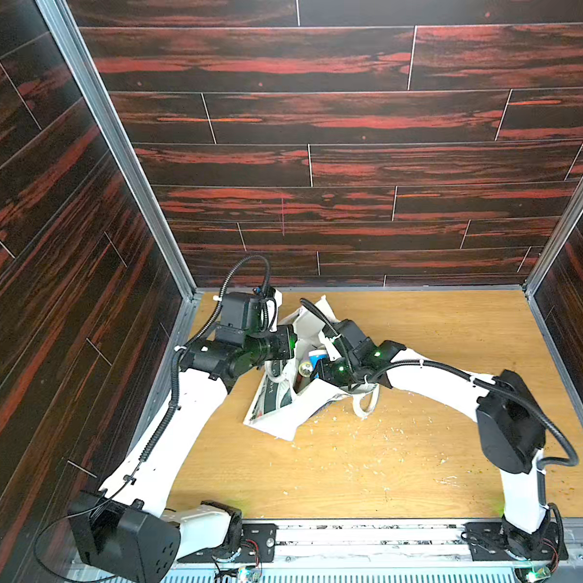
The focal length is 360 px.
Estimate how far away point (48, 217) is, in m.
0.674
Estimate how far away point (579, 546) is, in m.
0.748
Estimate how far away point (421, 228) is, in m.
1.048
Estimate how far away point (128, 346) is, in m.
0.909
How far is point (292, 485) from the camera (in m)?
0.828
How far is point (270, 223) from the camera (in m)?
1.033
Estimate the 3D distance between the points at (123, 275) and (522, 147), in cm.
104.2
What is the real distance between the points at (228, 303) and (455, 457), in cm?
65.5
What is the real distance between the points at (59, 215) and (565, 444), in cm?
93.2
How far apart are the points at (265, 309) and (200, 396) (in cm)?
19.5
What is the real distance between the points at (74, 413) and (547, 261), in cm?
132.4
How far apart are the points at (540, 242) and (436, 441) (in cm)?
71.0
